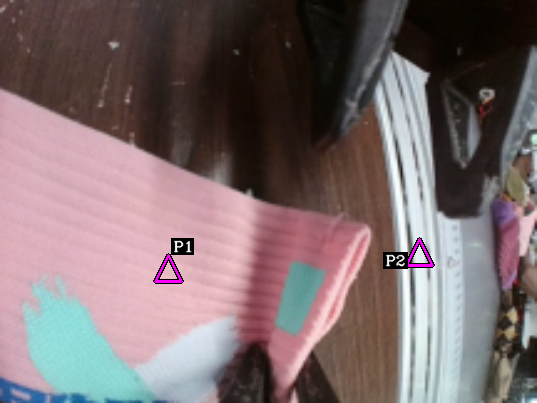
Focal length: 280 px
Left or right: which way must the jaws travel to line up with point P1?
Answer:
Left
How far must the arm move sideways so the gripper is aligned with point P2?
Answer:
102 millimeters right
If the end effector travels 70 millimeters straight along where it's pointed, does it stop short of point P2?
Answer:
Yes
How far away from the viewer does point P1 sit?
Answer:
About 78 millimeters
